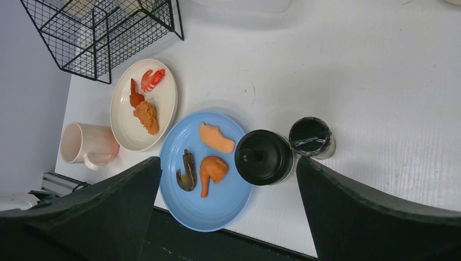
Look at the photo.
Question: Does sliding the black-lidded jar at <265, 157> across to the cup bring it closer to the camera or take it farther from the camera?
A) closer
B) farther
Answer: B

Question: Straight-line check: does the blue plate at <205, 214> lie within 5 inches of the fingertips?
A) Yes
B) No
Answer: B

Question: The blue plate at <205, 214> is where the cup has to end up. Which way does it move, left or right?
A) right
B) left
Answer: A

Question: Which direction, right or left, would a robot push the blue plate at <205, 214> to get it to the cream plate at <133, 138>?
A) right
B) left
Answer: B

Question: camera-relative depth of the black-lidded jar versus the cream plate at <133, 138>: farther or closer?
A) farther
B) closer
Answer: B

